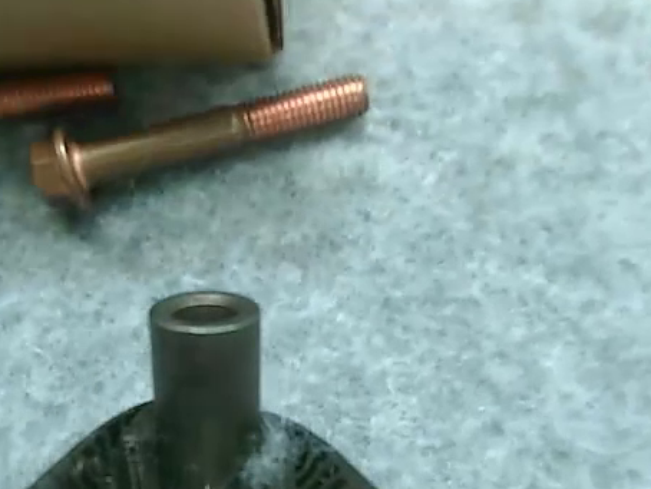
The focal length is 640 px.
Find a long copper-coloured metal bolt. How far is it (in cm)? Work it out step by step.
Pixel: (68, 169)
Endpoints: (33, 176), (357, 115)
Span in pixels = √((357 − 33)² + (176 − 115)²) = 330 px
Real span ≈ 7.3 cm
Depth = focal length × real span ÷ span in pixels = 640 × 7.3 ÷ 330 = 14.2 cm
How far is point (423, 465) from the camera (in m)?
0.142
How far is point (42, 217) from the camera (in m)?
0.154
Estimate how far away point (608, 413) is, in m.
0.138
